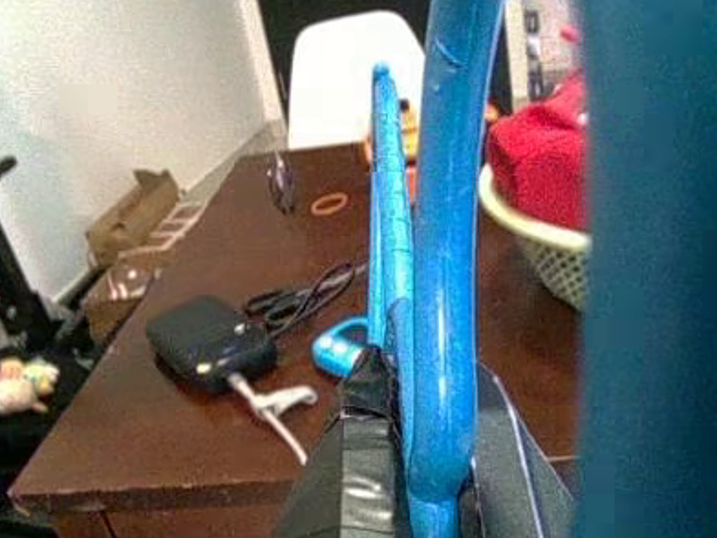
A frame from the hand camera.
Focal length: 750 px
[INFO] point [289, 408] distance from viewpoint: 52.2 centimetres
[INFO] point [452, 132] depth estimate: 7.4 centimetres
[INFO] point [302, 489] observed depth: 7.6 centimetres
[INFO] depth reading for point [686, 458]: 3.8 centimetres
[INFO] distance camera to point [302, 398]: 52.2 centimetres
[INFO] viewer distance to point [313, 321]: 62.3 centimetres
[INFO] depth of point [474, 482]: 7.3 centimetres
